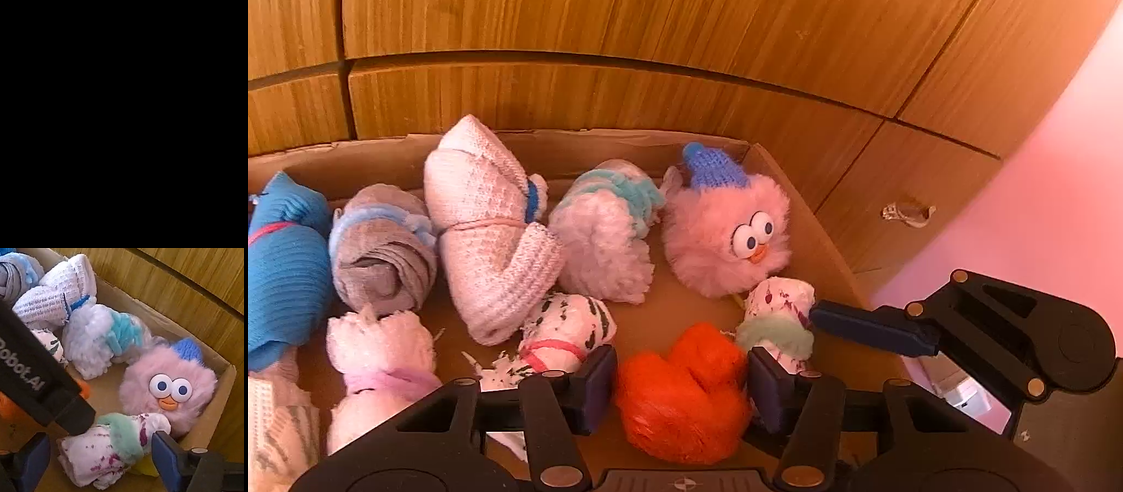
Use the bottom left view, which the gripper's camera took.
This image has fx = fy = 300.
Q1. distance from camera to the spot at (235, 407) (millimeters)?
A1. It's roughly 263mm from the lens.

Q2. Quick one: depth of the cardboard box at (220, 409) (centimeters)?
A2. Estimated at 18.8cm.

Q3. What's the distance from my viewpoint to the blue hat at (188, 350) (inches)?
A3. It's about 8.5in away.

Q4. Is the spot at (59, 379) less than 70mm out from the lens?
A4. no

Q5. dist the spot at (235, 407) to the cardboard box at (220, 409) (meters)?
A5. Close to 0.086m.

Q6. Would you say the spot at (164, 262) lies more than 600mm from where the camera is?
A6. no

